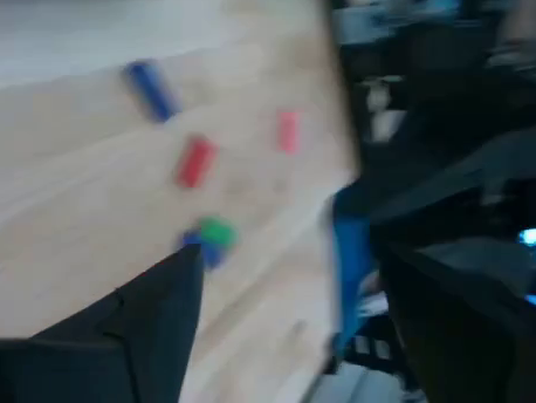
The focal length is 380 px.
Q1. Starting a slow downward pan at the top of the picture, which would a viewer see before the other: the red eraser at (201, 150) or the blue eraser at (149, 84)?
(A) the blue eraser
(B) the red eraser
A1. A

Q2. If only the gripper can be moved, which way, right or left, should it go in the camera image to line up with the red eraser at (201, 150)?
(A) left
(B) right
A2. A

